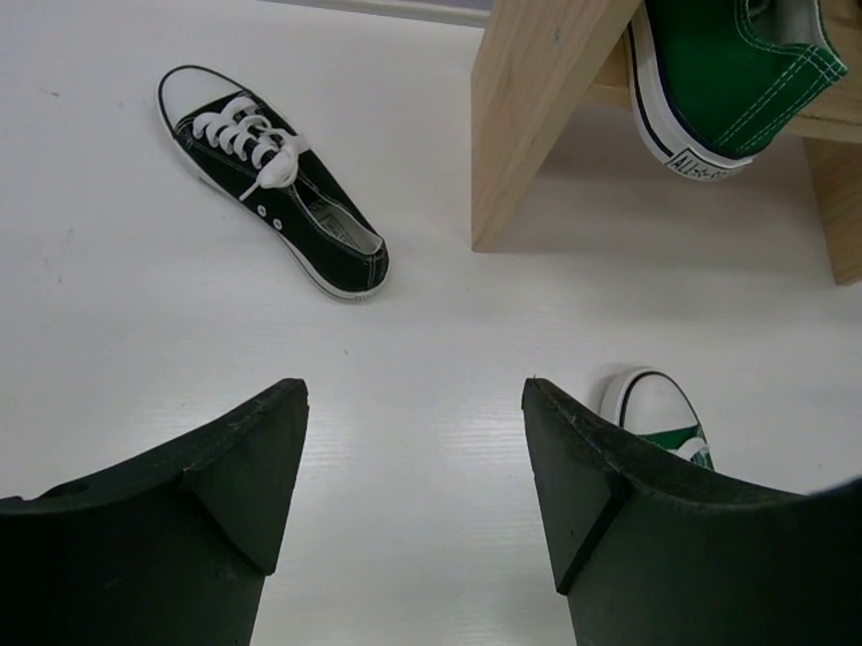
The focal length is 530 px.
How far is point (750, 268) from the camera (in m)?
0.523
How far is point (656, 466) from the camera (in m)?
0.082
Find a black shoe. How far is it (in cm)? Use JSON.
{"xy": [270, 175], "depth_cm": 36.4}
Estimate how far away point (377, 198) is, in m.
0.476
